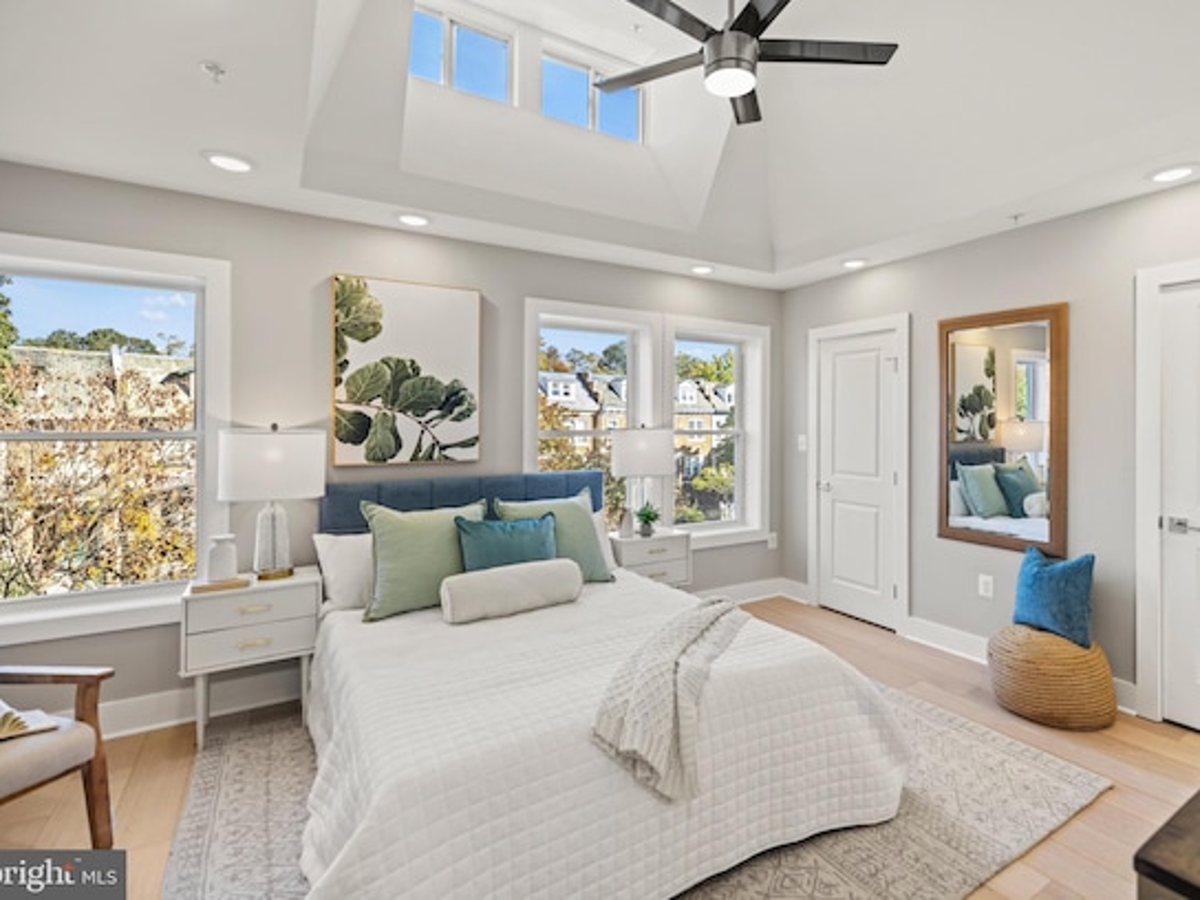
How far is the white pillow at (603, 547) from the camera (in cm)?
342.9
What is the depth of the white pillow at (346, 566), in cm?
284.6
